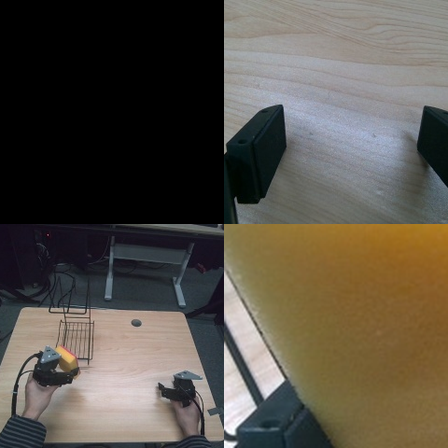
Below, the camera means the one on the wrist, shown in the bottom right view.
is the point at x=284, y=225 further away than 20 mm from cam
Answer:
yep
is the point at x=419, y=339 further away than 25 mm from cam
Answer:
yep
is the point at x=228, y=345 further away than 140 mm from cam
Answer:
yep
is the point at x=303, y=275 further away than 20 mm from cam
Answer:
yep
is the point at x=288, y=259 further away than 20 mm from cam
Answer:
yep
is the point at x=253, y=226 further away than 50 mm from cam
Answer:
nope
